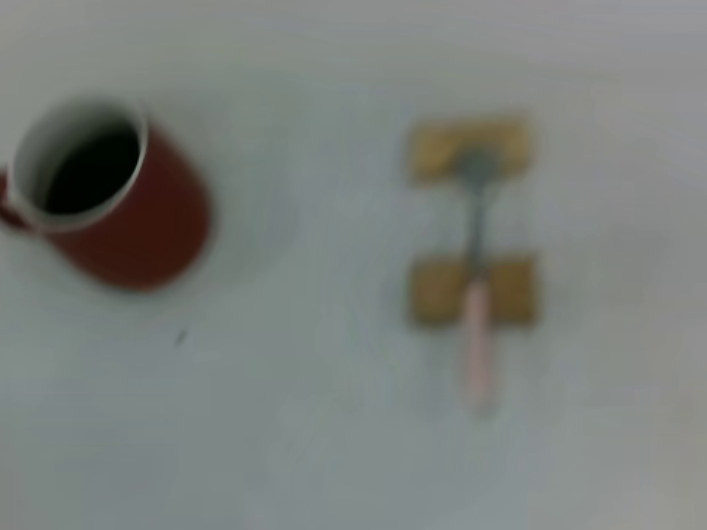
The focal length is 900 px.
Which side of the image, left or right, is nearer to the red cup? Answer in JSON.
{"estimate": "left"}
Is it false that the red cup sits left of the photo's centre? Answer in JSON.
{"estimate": "no"}
